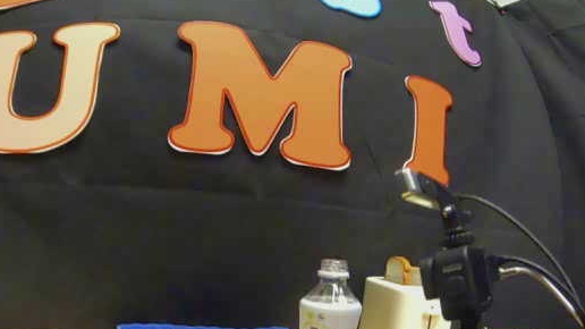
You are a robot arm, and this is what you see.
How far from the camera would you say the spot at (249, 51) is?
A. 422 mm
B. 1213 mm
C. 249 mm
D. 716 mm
D
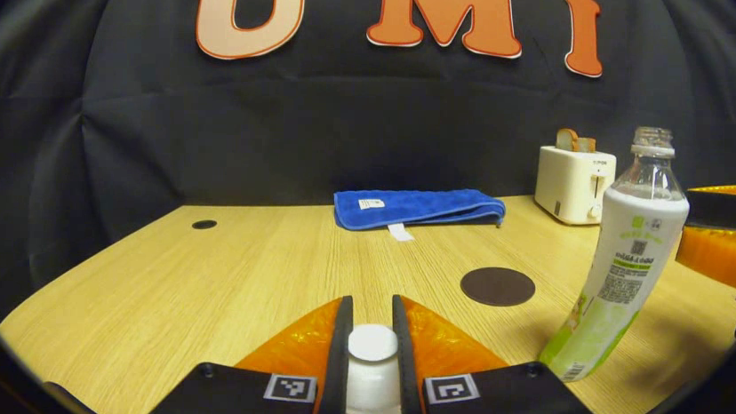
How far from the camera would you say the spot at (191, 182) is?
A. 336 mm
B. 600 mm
B
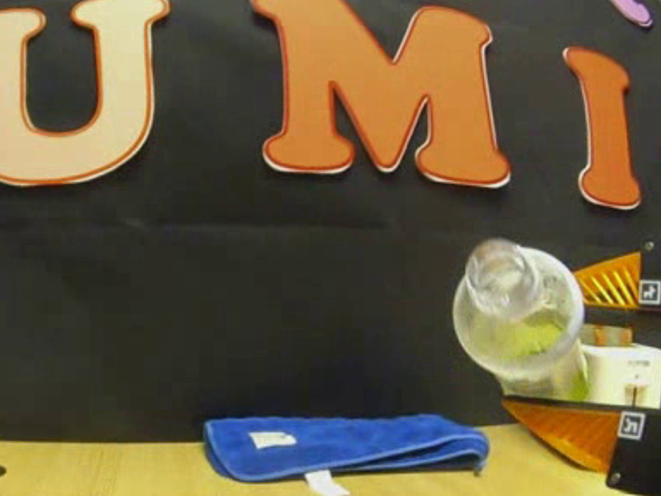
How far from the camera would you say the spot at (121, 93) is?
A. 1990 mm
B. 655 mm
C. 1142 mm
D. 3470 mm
B
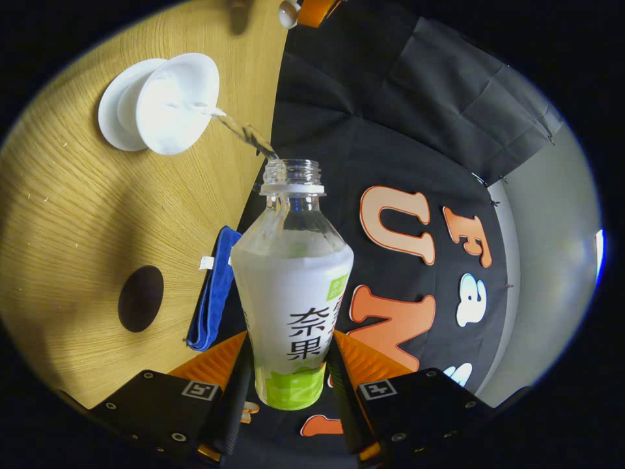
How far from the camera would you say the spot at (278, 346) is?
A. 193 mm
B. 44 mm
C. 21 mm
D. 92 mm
D
